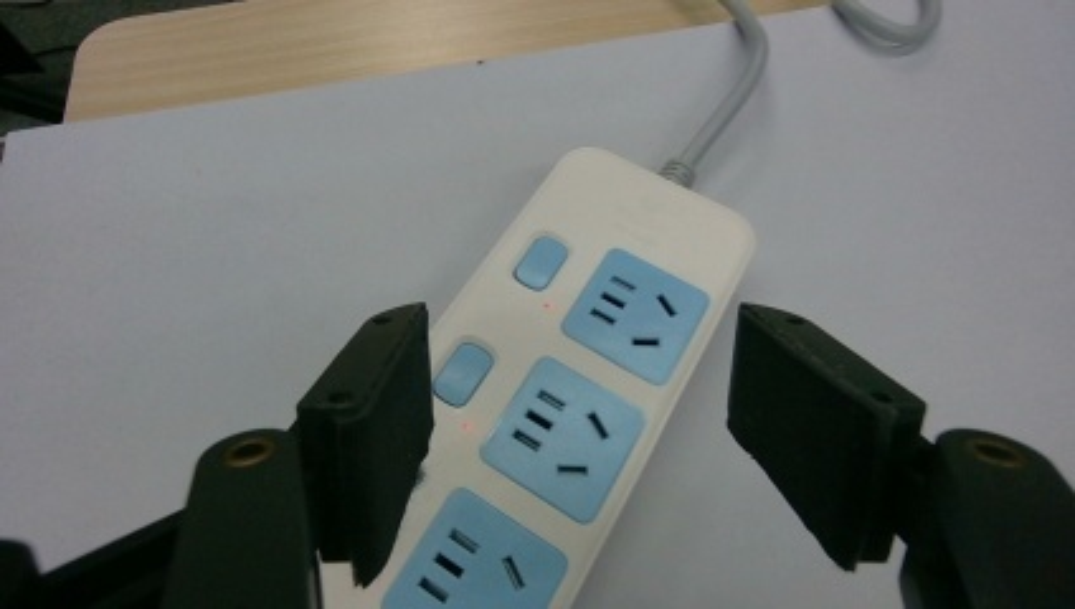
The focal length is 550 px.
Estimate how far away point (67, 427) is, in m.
0.17
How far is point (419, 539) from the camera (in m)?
0.14
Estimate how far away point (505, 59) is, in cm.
25.0
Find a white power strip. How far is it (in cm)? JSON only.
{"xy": [576, 326], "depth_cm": 15.9}
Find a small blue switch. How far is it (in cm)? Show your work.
Pixel: (465, 371)
Opposite edges: (444, 401), (479, 349)
Size in the image = sqrt((479 - 444)^2 + (401 - 349)^2) = 63 px
Actual size: about 1.8 cm
Distance = focal length * actual size / size in the image = 550 * 1.8 / 63 = 15.7 cm
